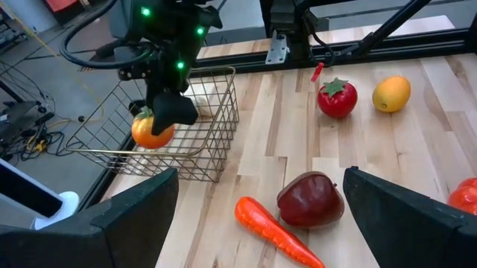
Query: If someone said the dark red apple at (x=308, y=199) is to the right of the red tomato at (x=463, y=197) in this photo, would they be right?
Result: no
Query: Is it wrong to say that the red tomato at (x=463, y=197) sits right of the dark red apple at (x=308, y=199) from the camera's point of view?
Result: no
